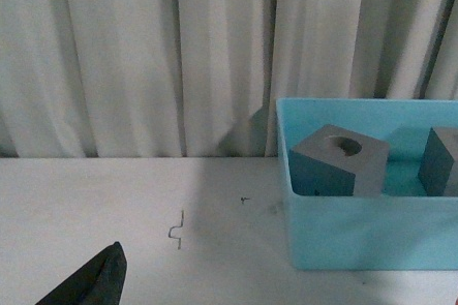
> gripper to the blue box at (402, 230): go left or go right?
Right
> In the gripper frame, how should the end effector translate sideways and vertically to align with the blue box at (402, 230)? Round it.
Right by 14 cm, then down by 19 cm
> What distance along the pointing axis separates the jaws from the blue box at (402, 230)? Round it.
About 24 cm
